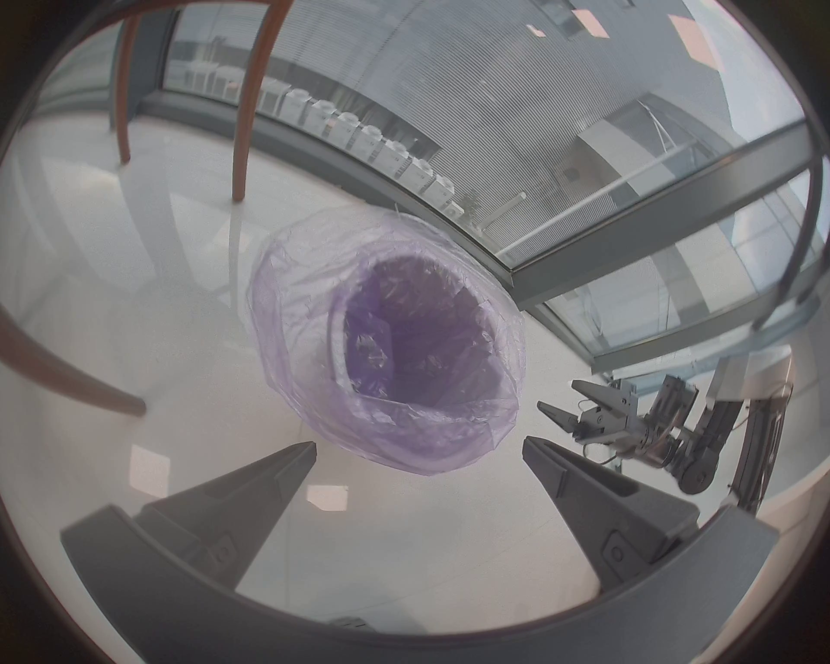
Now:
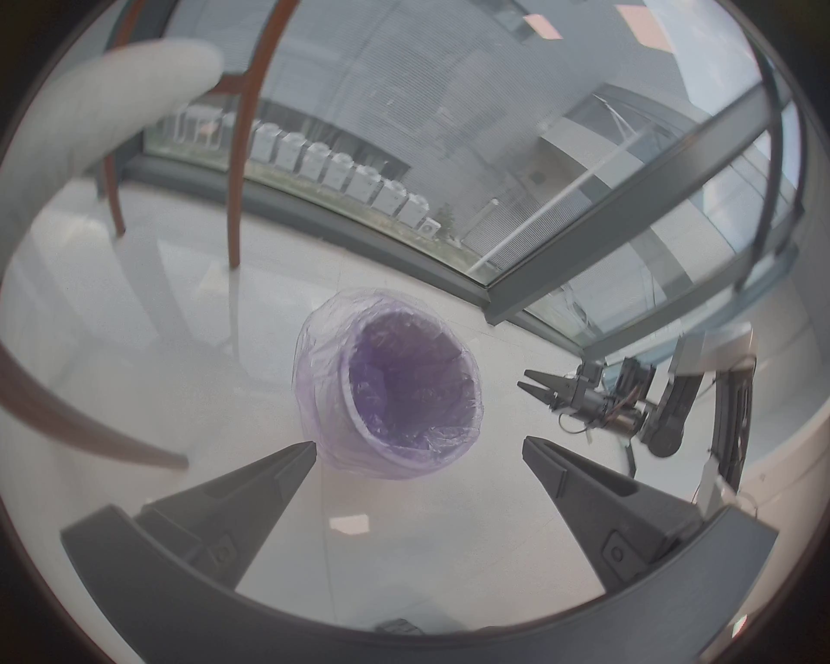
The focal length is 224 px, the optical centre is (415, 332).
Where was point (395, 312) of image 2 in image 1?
[414, 254]
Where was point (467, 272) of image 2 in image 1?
[493, 253]
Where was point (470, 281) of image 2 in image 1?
[496, 261]
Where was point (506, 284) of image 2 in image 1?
[534, 271]
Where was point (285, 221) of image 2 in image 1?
[303, 161]
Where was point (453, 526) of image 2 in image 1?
[442, 527]
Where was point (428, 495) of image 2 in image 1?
[420, 489]
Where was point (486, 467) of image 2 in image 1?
[487, 465]
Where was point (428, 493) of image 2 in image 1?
[420, 487]
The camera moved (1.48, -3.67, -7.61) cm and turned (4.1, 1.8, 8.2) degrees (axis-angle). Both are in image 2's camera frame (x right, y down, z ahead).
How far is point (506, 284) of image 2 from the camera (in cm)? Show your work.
Same point in image 1: (534, 271)
Lens distortion: too large to triangulate
Depth ≈ 87.7 cm
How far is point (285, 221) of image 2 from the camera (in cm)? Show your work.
Same point in image 1: (303, 161)
Lens distortion: too large to triangulate
Depth ≈ 52.0 cm
